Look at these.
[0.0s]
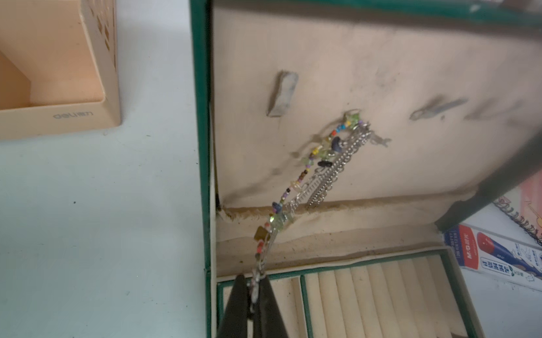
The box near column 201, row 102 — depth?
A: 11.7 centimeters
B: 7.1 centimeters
B: 7.1 centimeters

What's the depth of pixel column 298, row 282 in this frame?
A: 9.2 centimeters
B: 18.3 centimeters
B: 18.3 centimeters

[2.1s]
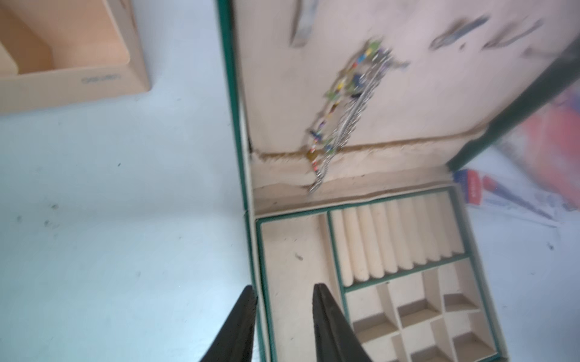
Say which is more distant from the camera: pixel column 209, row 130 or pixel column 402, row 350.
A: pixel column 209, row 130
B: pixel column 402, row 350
A: pixel column 209, row 130

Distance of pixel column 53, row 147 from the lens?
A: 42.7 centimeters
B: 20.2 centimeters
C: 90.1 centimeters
B: 20.2 centimeters

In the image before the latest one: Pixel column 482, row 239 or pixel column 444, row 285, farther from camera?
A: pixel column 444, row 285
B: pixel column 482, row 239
B: pixel column 482, row 239

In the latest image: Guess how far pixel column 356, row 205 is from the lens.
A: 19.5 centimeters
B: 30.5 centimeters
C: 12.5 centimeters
A: 19.5 centimeters

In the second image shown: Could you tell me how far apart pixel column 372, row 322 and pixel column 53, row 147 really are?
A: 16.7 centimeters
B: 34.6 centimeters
B: 34.6 centimeters

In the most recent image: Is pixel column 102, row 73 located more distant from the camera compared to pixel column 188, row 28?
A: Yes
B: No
B: No

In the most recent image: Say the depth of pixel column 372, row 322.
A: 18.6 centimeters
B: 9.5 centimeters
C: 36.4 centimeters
A: 18.6 centimeters

